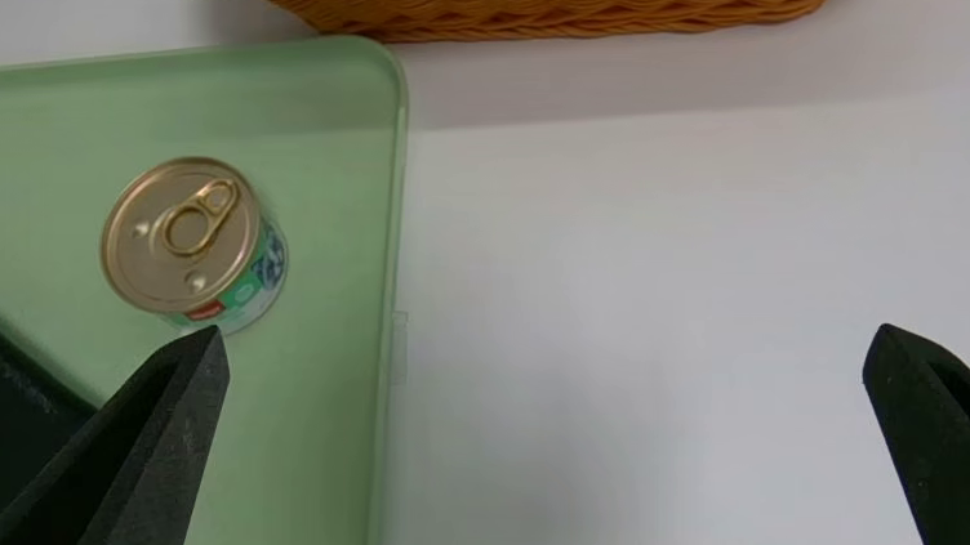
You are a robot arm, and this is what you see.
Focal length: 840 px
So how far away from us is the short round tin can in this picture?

Roughly 32.3 centimetres from the viewpoint.

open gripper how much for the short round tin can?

My estimate is 7.2 centimetres.

